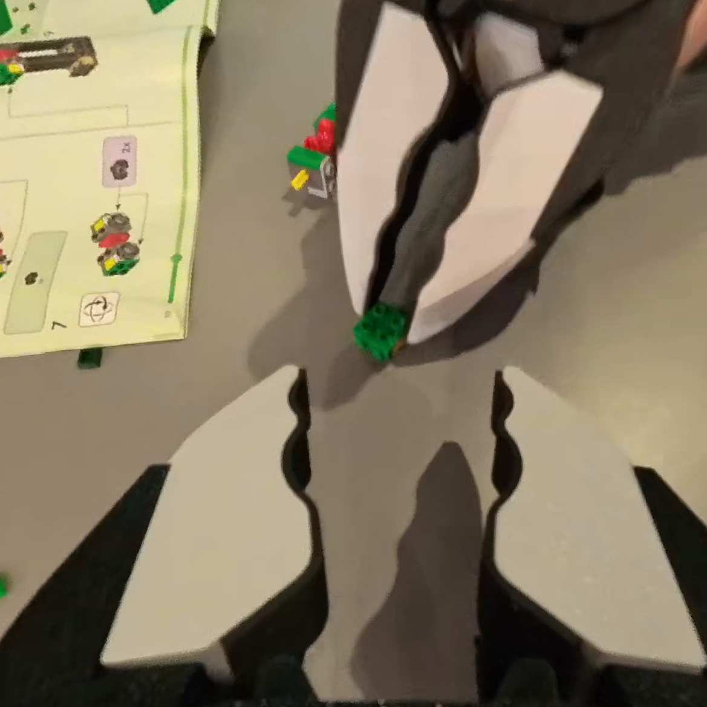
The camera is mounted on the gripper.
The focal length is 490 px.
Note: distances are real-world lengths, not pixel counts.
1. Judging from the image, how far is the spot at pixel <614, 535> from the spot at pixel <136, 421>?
6.9 in.
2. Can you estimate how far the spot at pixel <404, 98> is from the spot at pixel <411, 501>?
5.1 in.
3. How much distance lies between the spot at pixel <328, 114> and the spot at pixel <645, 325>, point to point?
6.5 in.
